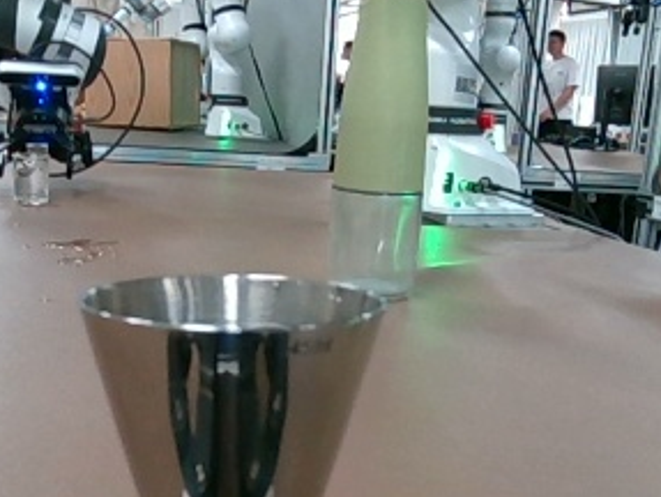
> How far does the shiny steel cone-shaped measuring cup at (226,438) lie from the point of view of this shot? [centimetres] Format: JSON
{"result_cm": 11.6}
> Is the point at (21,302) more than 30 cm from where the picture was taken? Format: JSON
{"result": true}
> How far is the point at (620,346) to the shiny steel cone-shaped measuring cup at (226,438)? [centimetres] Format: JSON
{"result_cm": 54.4}
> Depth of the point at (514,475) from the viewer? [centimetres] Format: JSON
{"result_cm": 37.4}
